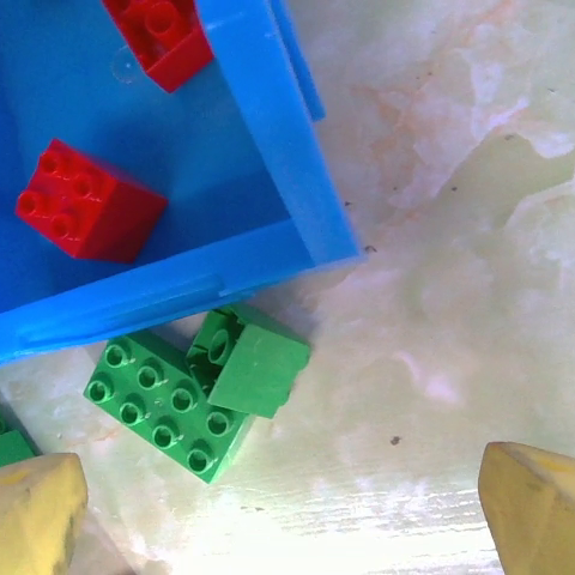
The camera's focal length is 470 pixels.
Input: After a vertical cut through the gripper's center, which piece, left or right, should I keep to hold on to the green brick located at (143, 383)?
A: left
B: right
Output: A
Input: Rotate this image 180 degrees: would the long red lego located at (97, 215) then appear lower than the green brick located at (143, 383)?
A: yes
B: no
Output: A
